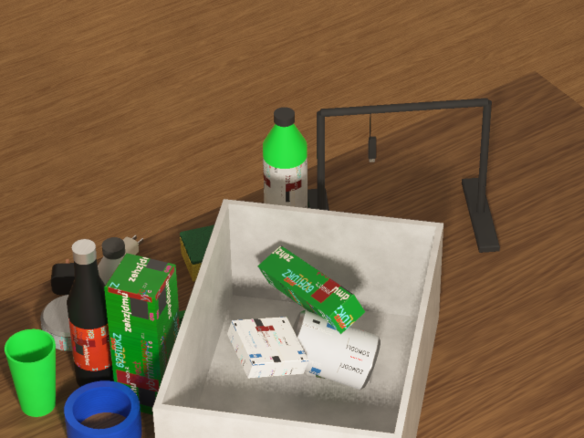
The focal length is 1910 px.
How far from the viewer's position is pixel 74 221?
3.990 meters

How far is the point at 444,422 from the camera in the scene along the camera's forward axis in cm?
249.5

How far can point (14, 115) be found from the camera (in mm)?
4275

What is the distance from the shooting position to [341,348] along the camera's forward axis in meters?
2.432

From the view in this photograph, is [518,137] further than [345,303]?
Yes

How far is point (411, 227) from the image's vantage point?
8.345 feet

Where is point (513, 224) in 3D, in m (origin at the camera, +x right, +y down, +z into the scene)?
(0.325, 0.009, 2.798)

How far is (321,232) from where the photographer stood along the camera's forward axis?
257.8cm

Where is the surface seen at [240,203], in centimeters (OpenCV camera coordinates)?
(-7.0, -2.2, 257.8)

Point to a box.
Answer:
(142, 324)

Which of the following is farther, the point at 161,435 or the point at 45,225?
the point at 45,225

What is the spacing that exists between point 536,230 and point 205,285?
22.24 inches

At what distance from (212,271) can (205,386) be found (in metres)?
0.158

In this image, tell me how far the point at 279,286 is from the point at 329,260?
0.343 feet

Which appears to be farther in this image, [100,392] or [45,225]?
[45,225]

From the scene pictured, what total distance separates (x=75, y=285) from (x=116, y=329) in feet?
0.265

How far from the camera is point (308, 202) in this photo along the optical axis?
2826mm

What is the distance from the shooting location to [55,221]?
3.991 metres

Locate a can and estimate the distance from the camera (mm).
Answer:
(337, 350), 2431 mm
